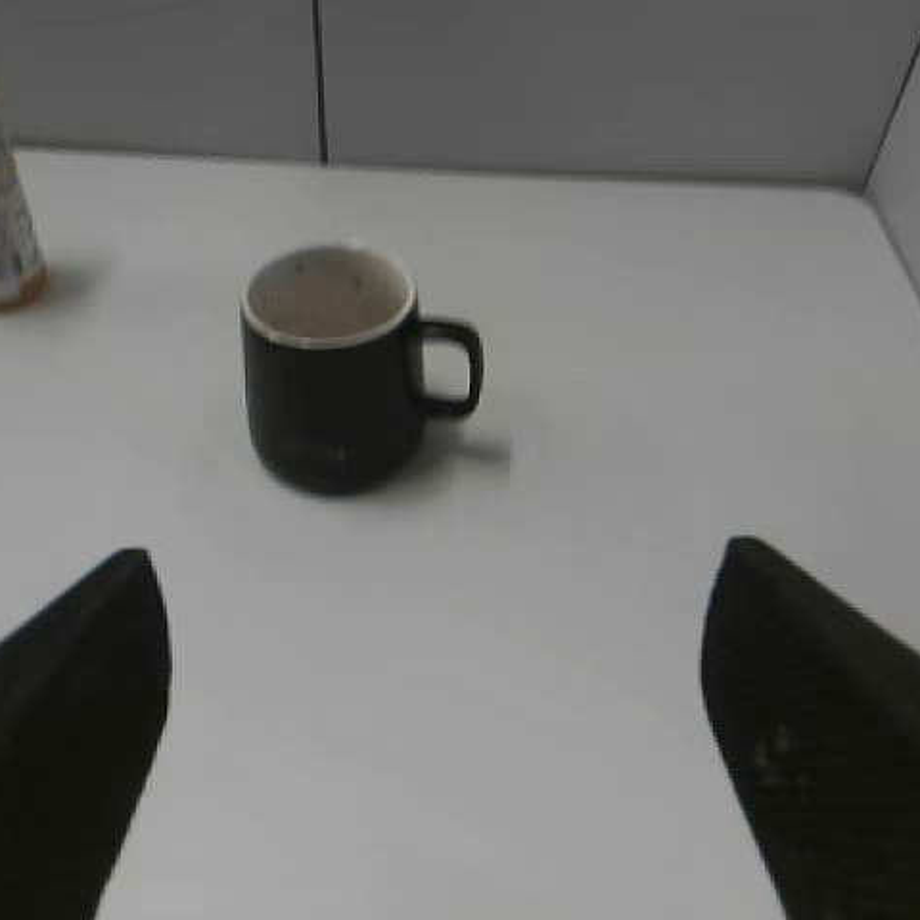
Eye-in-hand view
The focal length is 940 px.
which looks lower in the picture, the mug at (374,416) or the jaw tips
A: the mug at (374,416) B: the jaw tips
B
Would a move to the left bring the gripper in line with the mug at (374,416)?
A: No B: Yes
B
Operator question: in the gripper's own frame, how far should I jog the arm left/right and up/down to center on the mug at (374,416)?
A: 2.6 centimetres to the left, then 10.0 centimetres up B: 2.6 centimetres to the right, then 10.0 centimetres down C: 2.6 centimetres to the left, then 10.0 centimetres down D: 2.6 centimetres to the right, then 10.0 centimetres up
C
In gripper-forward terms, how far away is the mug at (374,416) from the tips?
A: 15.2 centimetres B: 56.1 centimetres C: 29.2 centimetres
C
